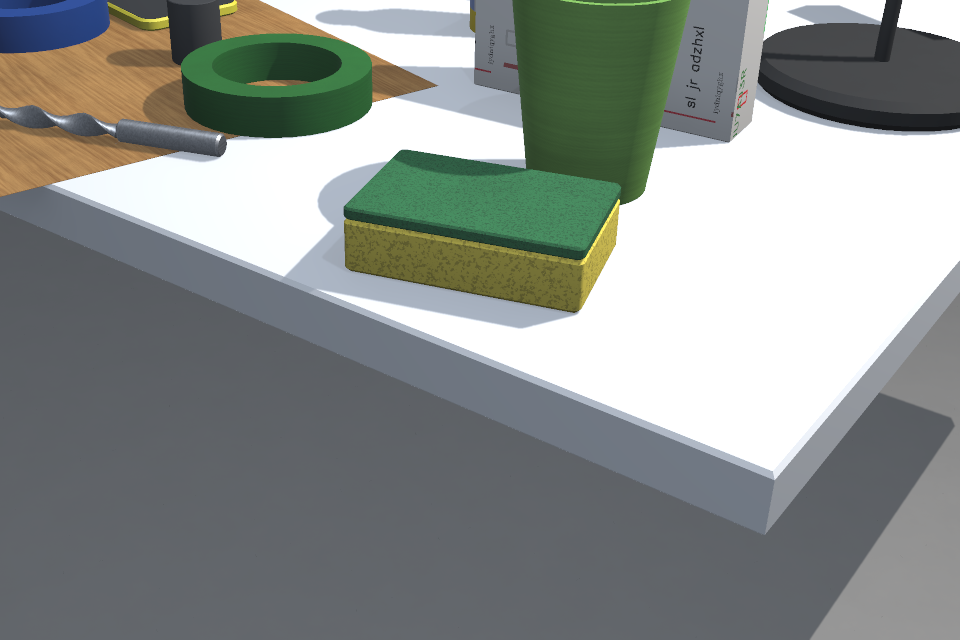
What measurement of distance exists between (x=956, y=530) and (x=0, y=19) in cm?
130.5

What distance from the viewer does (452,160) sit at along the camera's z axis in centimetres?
62.6

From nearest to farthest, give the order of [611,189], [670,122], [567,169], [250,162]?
1. [611,189]
2. [567,169]
3. [250,162]
4. [670,122]

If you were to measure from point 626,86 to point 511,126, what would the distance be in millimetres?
142

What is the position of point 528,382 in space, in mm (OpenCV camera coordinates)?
(20, 25, 524)

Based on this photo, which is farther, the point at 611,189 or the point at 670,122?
the point at 670,122

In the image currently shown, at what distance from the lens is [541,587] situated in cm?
152.6

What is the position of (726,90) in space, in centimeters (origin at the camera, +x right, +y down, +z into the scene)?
(13.9, -12.9, 72.7)

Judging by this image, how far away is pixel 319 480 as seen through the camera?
5.544 ft

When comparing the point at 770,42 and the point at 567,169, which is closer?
the point at 567,169

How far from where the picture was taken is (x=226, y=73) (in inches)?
30.83

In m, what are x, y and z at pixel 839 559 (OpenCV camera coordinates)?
(0.441, 0.294, 1.585)

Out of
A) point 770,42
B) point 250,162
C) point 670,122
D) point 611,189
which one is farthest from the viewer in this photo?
point 770,42

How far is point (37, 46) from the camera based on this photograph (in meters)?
0.836

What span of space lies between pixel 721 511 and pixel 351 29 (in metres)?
0.521

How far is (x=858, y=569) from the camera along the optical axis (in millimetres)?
1570

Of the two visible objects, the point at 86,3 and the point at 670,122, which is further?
the point at 86,3

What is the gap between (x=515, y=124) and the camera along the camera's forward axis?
2.477 ft

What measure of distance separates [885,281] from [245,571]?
1091mm

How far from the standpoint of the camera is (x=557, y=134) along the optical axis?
25.23 inches

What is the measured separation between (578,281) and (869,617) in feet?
3.568

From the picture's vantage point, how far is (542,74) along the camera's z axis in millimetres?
627

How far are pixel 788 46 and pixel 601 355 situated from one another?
0.384 metres
